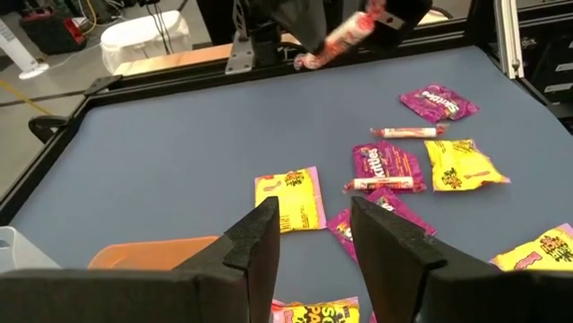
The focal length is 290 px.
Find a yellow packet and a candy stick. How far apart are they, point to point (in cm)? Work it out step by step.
Yellow packet: pixel (295, 187), depth ≈ 33.4 cm
Candy stick: pixel (372, 183), depth ≈ 32.1 cm
Difference across the image ≈ 8.5 cm
Depth difference = 33.4 − 32.1 = 1.3 cm
Distance = √(difference across the image² + depth difference²) = √(8.5² + 1.3²) = 8.6 cm
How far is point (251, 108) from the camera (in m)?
0.481
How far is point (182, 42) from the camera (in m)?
1.584
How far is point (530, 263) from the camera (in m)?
0.240
